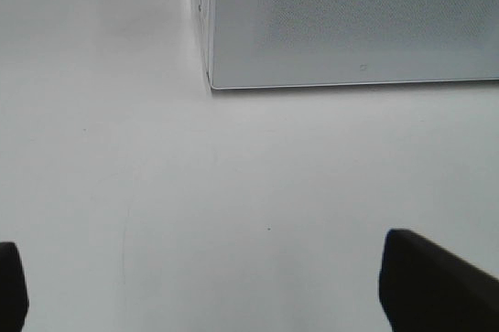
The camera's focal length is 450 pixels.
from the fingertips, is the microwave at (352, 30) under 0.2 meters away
no
